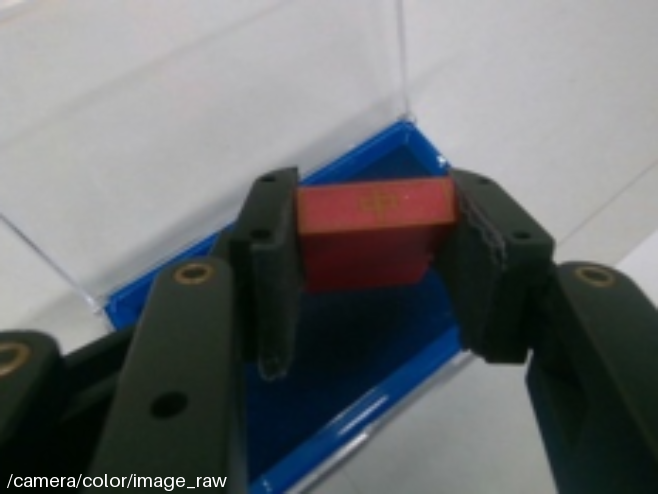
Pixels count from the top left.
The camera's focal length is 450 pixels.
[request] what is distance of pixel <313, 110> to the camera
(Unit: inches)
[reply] 8 inches
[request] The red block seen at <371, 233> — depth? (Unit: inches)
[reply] 4 inches
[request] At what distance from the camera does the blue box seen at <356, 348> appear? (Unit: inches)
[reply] 6 inches
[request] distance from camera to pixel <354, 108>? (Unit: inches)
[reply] 8 inches
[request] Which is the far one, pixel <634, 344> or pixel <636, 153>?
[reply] pixel <636, 153>
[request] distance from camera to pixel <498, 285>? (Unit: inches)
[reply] 3 inches
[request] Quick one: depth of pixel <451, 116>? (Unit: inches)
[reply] 8 inches
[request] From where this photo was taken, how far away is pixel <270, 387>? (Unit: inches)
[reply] 6 inches
